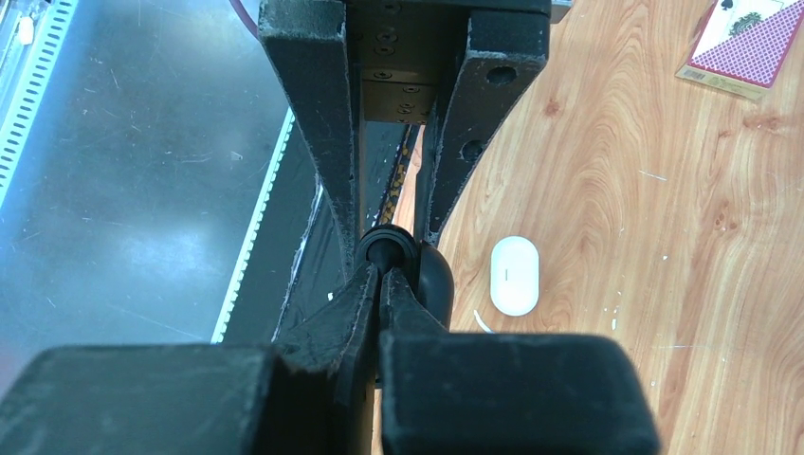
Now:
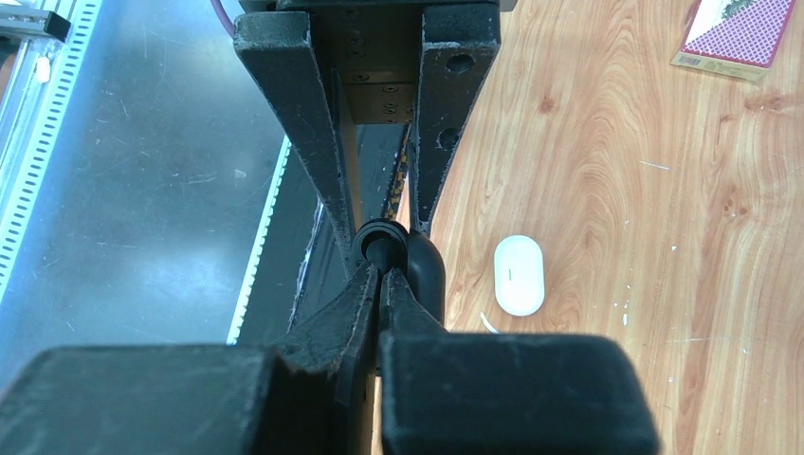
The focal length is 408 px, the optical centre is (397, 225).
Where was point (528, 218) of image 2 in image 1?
[526, 220]
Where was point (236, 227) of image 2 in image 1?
[230, 211]
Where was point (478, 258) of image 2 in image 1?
[475, 256]
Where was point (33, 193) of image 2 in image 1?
[13, 162]
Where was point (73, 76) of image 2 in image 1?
[59, 40]
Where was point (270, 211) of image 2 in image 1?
[266, 197]
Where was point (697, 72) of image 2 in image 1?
[700, 86]
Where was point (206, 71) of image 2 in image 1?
[204, 46]
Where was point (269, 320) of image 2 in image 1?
[261, 307]
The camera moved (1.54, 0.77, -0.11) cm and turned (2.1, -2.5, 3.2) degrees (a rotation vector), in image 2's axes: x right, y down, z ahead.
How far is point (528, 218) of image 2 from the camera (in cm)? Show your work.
In image 1: (526, 220)
Lens distortion: small
With the camera's turn undone = (526, 220) rotated by (-2.1, 2.5, -3.2) degrees = (546, 227)
Disparity in x = 546 − 528 = 18 px
Pixels from centre = 546 − 397 = 149 px
Depth = (focal length × move right − pixels from centre × move ahead) ÷ disparity = (408 × 1.54 − 149 × (-0.11)) ÷ 18 = (628.32 − (-16.39)) ÷ 18 = 644.71 ÷ 18 = 35.8 cm
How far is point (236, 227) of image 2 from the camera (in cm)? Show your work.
In image 1: (230, 211)
Lens distortion: small
With the camera's turn undone = (230, 211) rotated by (-2.1, 2.5, -3.2) degrees = (250, 235)
Disparity in x = 250 − 236 = 14 px
Pixels from centre = 250 − 397 = -147 px
Depth = (focal length × move right − pixels from centre × move ahead) ÷ disparity = (408 × 1.54 − (-147) × (-0.11)) ÷ 14 = (628.32 − 16.17) ÷ 14 = 612.15 ÷ 14 = 43.7 cm
